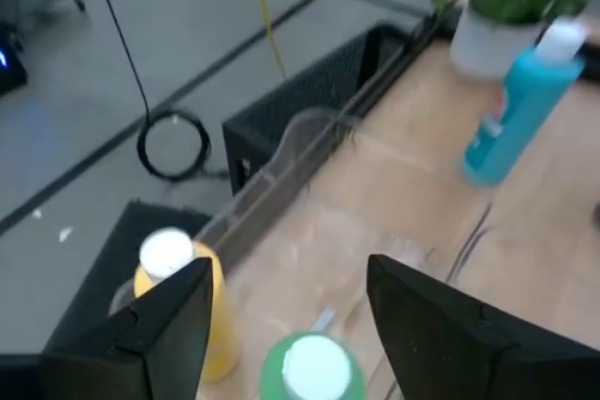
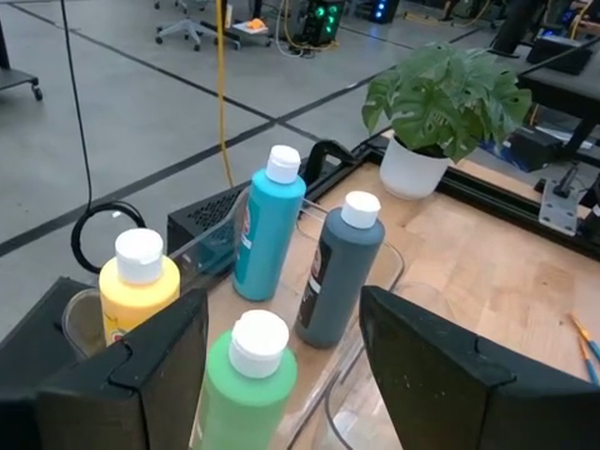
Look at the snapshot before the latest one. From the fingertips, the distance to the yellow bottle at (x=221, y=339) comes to 0.165 metres.
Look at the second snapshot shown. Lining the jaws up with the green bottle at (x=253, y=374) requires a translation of 0.005 metres left and 0.080 metres down.
